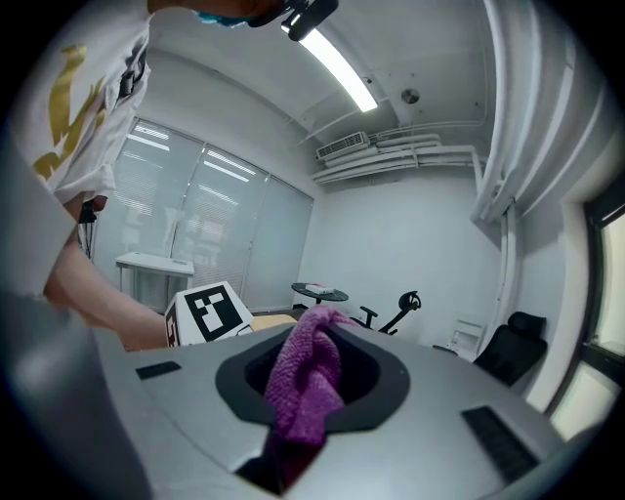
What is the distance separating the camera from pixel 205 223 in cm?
174.2

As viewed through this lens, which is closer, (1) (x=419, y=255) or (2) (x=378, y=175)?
(1) (x=419, y=255)

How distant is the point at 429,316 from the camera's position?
4.796ft

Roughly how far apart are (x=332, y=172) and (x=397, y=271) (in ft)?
6.48

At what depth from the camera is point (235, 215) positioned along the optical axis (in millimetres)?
2018

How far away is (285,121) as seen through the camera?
2191mm

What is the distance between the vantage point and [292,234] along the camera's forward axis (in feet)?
9.00

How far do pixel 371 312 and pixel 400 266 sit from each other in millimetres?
757

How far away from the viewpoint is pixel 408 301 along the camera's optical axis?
114.1 centimetres

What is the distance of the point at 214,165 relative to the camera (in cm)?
167.3

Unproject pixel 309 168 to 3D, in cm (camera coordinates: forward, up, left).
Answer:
(275.3, 164.5, 13.7)

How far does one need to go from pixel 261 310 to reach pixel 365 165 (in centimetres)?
305.5

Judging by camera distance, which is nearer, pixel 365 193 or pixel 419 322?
pixel 419 322

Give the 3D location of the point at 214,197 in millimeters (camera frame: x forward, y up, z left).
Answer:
(1768, 732, 1425)

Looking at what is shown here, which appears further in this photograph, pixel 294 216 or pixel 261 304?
pixel 294 216

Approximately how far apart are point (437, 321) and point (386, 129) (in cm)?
282.0

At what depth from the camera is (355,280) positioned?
7.338 ft
